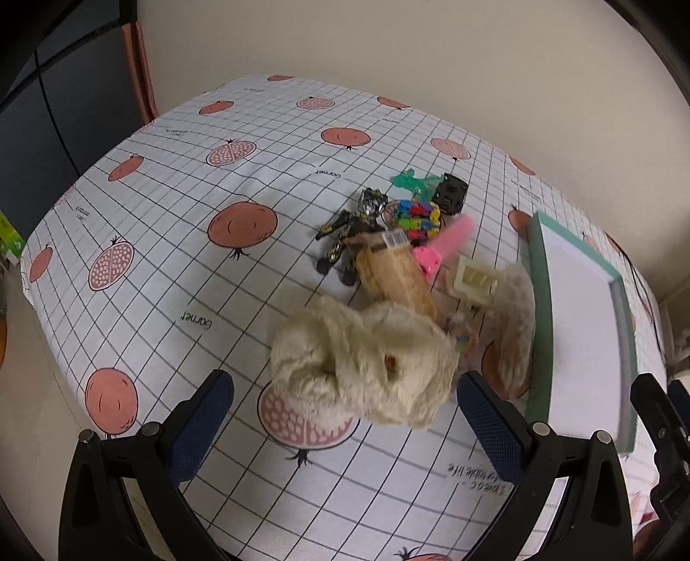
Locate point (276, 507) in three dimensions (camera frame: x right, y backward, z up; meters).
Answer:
(-0.047, -0.141, -0.159)

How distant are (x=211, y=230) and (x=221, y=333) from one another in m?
0.116

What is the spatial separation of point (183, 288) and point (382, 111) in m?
0.458

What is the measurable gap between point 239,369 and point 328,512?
13.3 centimetres

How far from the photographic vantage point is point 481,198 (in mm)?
316

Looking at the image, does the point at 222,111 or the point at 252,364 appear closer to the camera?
the point at 252,364

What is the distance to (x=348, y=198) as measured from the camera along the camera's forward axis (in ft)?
0.938

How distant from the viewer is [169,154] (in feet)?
1.051

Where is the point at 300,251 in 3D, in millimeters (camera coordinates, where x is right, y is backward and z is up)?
(-38, -244, 36)

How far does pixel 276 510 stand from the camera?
140mm

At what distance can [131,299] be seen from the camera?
20.4cm

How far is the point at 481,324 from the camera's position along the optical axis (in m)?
0.222

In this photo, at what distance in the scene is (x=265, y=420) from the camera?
17.4cm

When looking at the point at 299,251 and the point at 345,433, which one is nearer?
the point at 345,433

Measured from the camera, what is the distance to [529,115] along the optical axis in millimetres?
402

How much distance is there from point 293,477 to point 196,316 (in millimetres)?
154

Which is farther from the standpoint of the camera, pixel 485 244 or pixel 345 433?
pixel 485 244
